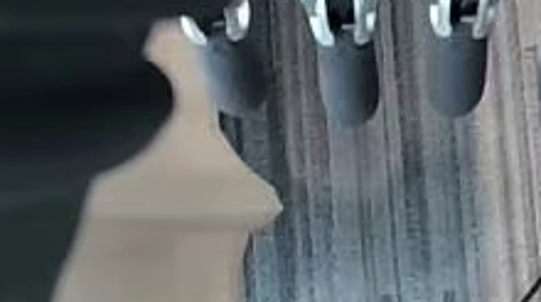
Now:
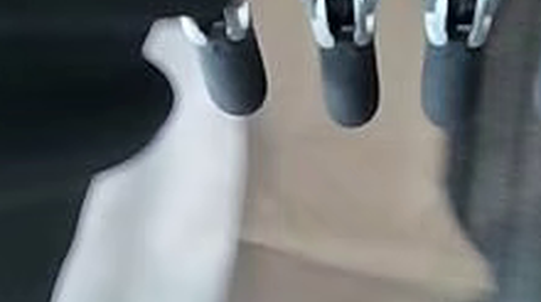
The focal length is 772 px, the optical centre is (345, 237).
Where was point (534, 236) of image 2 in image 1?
[343, 161]
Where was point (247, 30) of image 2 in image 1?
on the gripper
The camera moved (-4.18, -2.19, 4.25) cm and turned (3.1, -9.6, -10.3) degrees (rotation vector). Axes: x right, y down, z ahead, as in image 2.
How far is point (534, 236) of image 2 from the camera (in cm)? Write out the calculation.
Same point in image 1: (343, 161)
Lens distortion: small
With the camera's turn undone = (343, 161) rotated by (-3.1, 9.6, 10.3) degrees = (483, 215)
Disparity in x = 483 − 534 = -51 px
Pixels from centre = 483 − 345 = 138 px
Depth = (focal length × move right − pixels from centre × move ahead) / disparity = (772 × (-4.18) − 138 × 4.25) / (-51) = (-3226.96 − 586.5) / (-51) = -3813.46 / (-51) = 74.8 cm
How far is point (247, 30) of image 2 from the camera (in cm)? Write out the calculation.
Same point in image 1: it moves with the camera, so can't triangulate
Depth ≈ 14.6 cm
